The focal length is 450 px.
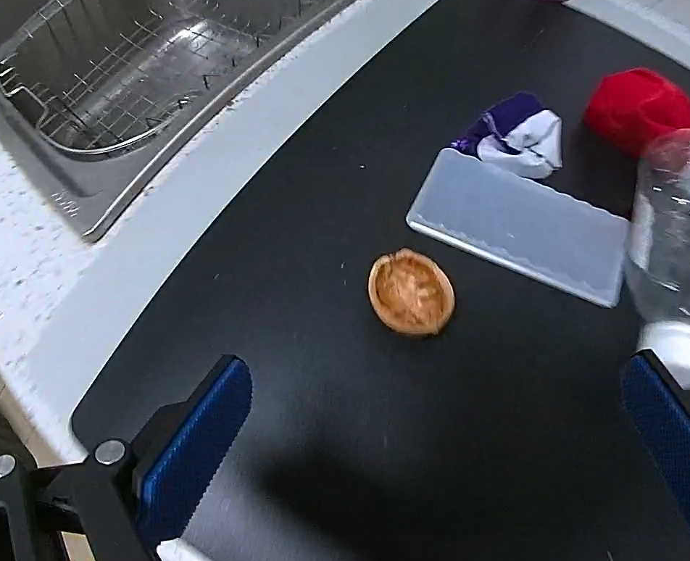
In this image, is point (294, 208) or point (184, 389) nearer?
point (184, 389)

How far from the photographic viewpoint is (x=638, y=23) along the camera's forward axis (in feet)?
0.940

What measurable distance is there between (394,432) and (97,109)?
0.498 m

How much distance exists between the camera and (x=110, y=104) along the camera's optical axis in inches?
18.18

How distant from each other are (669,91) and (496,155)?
110 mm

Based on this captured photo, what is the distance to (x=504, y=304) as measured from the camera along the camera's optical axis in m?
0.193

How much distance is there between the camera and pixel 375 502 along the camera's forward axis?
6.42 inches

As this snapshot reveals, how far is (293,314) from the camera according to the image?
19.7cm

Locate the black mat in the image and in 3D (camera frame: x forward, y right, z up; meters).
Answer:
(404, 496), at (0.163, 0.020, -0.087)

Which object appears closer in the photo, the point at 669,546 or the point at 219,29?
the point at 669,546

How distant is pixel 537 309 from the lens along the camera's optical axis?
0.190 metres

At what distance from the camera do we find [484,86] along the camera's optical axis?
0.822ft

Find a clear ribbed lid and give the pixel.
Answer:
(521, 227)

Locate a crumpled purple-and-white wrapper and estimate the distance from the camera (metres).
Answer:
[521, 133], 0.194 metres

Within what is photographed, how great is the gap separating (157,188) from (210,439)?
175mm

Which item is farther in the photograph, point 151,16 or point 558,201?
point 151,16

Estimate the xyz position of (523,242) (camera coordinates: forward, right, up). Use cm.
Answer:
(19.7, 8.3, 1.7)

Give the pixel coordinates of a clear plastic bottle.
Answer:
[686,227]

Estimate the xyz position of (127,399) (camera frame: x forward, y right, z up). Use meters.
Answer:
(0.184, -0.103, -0.056)

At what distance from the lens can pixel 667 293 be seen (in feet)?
0.520

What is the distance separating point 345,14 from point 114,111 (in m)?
0.328
